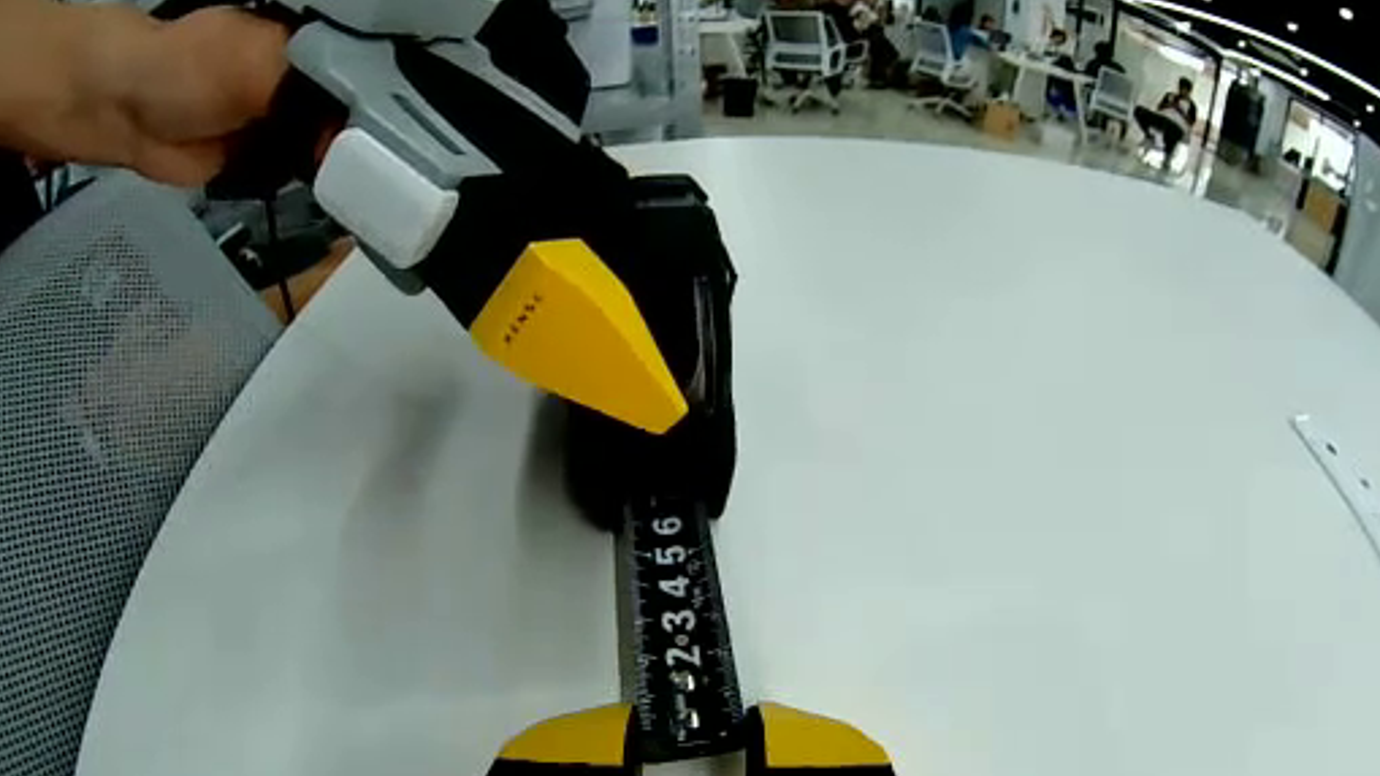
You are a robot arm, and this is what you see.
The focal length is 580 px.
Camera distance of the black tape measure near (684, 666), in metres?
0.117 metres
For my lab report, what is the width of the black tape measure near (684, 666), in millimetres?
21 millimetres
